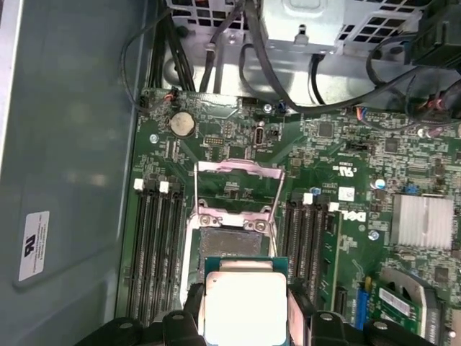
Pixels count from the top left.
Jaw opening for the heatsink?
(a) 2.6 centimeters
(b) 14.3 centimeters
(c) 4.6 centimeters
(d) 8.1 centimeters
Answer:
(c)
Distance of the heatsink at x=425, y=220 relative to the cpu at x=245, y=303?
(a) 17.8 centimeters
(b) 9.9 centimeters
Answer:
(a)
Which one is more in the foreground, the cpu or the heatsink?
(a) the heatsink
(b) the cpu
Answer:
(b)
